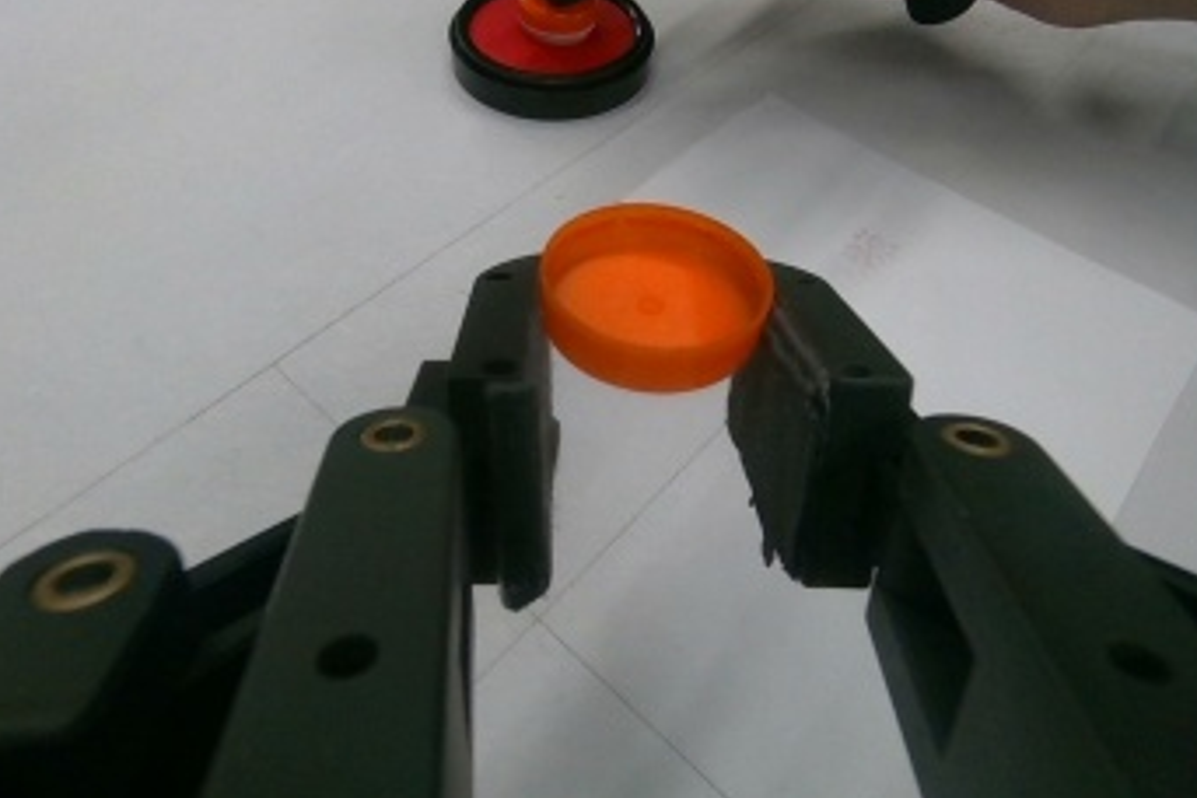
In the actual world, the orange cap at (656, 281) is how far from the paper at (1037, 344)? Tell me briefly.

13.7 cm or so.

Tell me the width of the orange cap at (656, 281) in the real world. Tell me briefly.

3.2 cm wide.

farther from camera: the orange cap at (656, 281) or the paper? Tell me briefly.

It's the paper.

